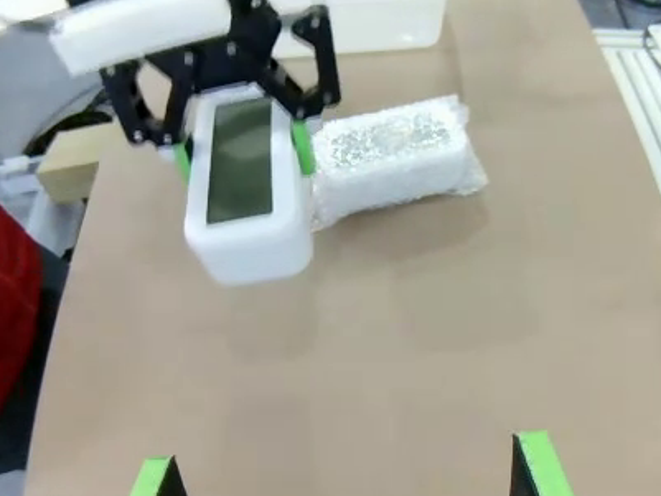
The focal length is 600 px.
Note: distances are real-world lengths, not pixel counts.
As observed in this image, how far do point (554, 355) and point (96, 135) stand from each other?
1591 millimetres

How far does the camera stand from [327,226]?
21.88 inches

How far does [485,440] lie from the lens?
42.9 cm

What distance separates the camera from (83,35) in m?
0.22

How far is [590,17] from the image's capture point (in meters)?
2.08

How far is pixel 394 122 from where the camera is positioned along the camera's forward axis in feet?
1.80

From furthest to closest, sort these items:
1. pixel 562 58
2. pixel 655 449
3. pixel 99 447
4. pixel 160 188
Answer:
pixel 562 58 → pixel 160 188 → pixel 99 447 → pixel 655 449

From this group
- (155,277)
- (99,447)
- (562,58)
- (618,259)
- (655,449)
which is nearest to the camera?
(655,449)

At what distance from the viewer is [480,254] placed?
523 mm

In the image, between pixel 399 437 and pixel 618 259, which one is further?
pixel 618 259

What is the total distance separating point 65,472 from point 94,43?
378 mm

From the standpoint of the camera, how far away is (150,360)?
1.649ft

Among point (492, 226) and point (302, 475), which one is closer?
point (302, 475)

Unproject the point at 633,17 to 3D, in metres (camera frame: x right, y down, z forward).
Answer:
(1.208, -0.950, 2.083)

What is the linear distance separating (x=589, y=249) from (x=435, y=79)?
0.875 feet

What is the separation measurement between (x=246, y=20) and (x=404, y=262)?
277 mm

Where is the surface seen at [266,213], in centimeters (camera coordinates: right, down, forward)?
(-3.6, -2.0, 33.9)

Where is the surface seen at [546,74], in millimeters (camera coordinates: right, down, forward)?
(248, -203, 646)

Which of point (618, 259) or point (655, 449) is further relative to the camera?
point (618, 259)

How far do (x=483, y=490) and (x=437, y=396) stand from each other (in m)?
0.08

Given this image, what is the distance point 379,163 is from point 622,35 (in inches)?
25.40

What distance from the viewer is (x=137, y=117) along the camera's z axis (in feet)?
1.16

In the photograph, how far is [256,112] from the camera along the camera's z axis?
39.3 centimetres
